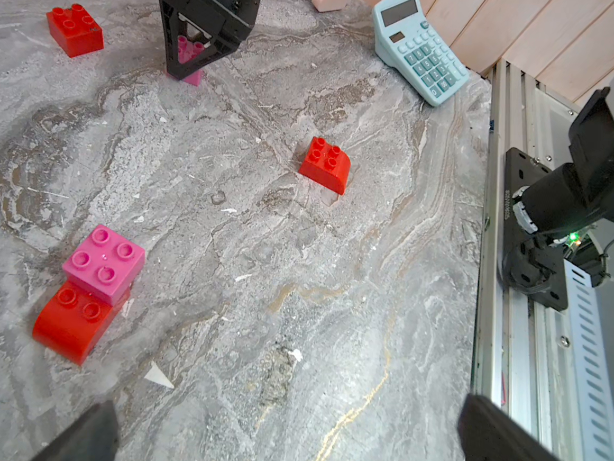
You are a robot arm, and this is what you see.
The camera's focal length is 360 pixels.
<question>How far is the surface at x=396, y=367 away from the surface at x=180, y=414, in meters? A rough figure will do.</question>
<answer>0.16 m</answer>
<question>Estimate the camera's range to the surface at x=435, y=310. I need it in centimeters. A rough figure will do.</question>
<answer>32 cm</answer>
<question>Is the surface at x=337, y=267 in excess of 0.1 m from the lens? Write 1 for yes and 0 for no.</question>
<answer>1</answer>
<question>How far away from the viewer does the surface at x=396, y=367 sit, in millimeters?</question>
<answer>283 mm</answer>
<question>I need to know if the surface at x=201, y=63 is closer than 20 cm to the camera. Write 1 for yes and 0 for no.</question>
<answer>0</answer>
